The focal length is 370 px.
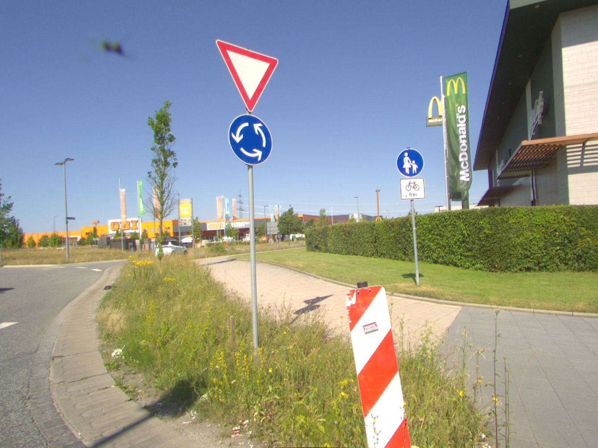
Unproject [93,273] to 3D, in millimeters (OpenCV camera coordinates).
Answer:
(-8124, 1908, 14763)

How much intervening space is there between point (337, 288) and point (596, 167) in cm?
1150

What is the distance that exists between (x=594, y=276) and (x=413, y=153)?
4.97 m

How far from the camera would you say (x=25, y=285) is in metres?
11.5

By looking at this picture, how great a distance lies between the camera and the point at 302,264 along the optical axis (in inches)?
541

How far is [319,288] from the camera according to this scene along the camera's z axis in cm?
860

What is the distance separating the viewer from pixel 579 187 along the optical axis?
13.3m

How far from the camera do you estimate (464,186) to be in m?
21.4

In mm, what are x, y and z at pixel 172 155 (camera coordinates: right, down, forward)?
(-4964, -2583, 14623)

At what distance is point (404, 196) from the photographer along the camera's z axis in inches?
311

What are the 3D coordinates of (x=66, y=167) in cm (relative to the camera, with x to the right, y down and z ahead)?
(-1657, -385, 2682)

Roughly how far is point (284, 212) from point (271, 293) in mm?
36802

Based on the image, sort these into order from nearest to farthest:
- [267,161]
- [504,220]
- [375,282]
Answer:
[267,161]
[375,282]
[504,220]

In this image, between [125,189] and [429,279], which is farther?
[125,189]

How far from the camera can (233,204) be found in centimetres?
7811

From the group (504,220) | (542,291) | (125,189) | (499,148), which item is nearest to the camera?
(542,291)

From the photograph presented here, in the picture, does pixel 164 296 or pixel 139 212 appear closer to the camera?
pixel 164 296

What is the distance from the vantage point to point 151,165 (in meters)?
14.5

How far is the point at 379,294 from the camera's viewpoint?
7492mm

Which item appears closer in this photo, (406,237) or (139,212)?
(406,237)

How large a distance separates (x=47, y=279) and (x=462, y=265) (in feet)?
44.4

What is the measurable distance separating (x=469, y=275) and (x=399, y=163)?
395cm

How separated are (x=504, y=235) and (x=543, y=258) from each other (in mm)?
1046
